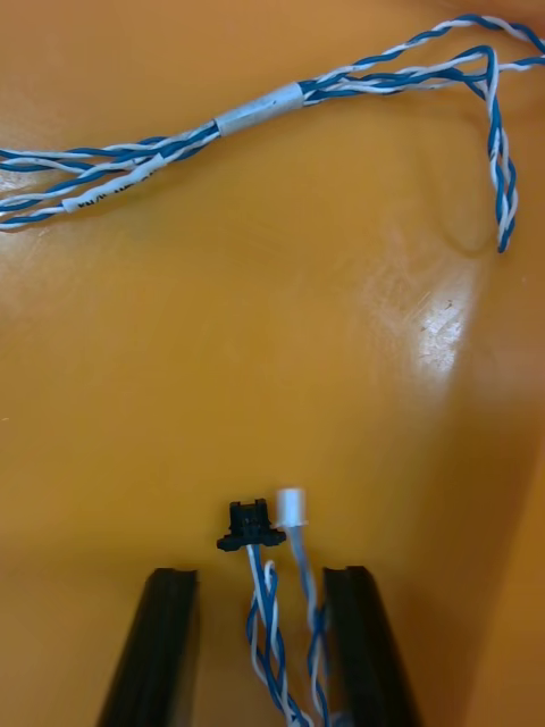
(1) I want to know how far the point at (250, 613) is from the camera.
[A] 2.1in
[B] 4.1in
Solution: B
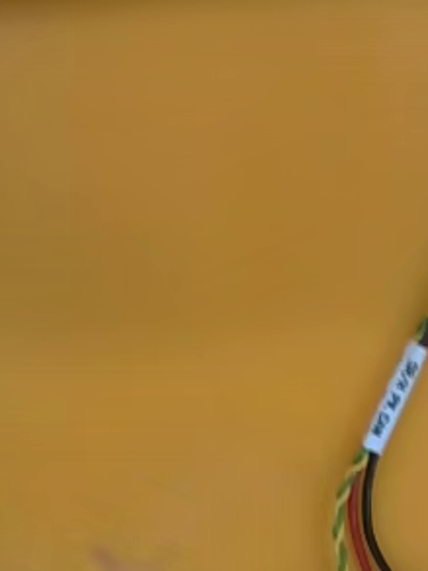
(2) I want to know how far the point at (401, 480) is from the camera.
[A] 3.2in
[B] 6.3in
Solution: B
